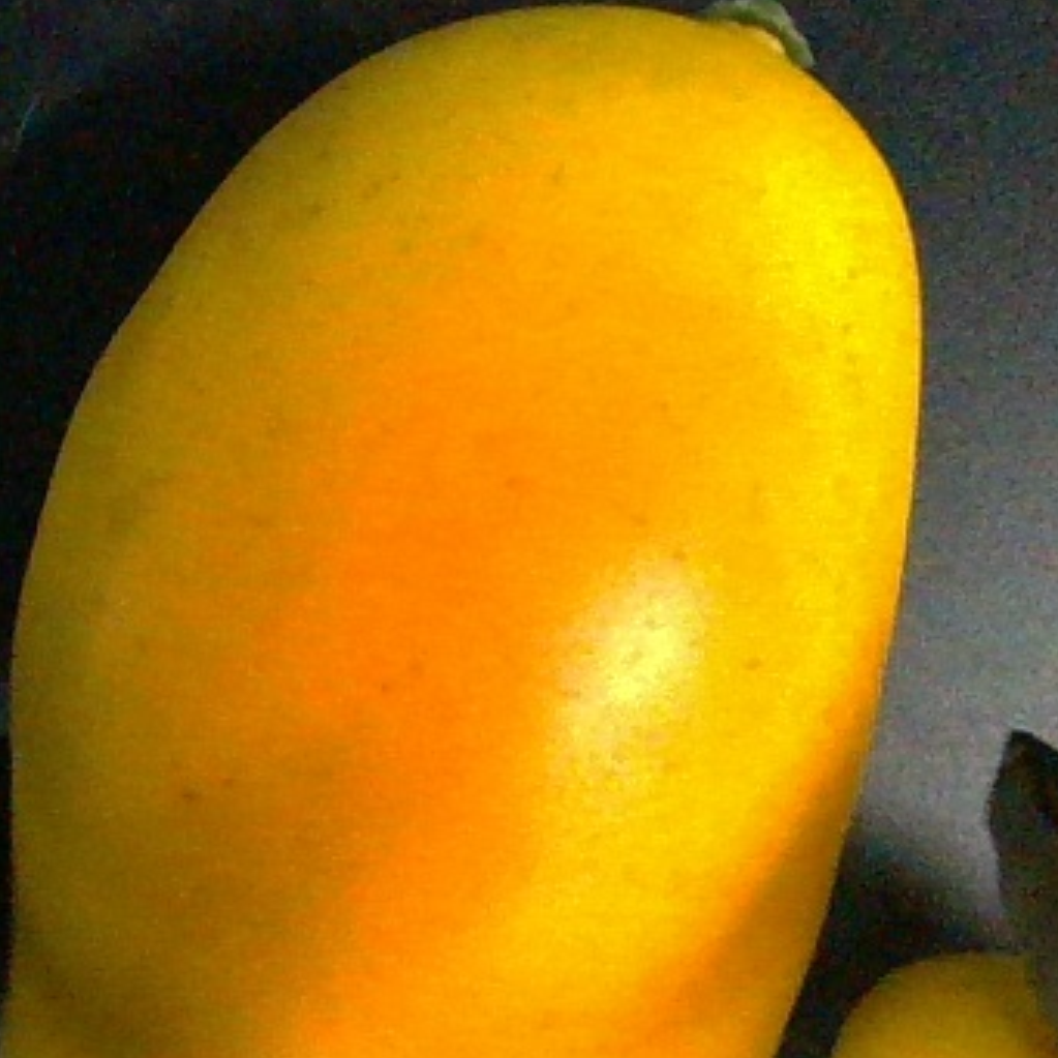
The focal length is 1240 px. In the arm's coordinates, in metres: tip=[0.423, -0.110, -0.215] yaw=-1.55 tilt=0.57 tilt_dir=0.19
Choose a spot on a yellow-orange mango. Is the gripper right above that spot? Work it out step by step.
Yellow-orange mango: pixel (476, 445)
Going straight down, the gripper lands at: (479, 769)
Gap right in the image ≈ 0.000 m
Gap up in the image ≈ 0.024 m
Image right, in the arm's axes = (cos(yaw), sin(yaw)) = (cos(-1.55), sin(-1.55)) = (0.021, -1.000)
Image up, in the arm's axes = (-sin(yaw), cos(yaw)) = (1.000, 0.021)
Move = gap right × image right + gap up × image up = 0.000 × (0.021, -1.000) + 0.024 × (1.000, 0.021) = (0.024, 0.001) m
New position = tip + move = (0.423, -0.110) + (0.024, 0.001) = (0.447, -0.109) m
Length of the move = √(0.024² + 0.001²) = 0.024 m
Lined up (within 0.02 m)? 0.024 ≥ 0.02, so no
